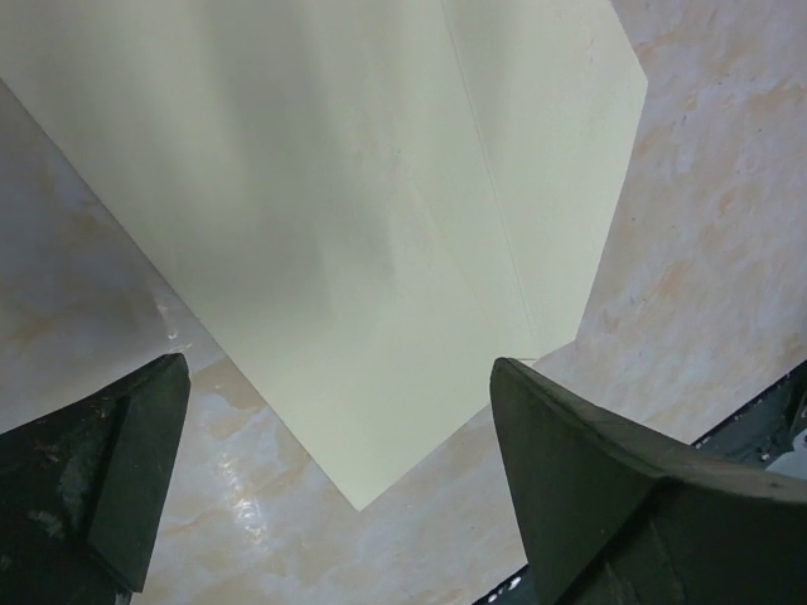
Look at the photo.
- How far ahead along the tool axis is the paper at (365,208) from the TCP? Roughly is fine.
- 5 cm
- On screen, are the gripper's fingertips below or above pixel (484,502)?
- above
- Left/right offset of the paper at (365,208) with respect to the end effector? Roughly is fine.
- right by 1 cm
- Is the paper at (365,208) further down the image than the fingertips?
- no
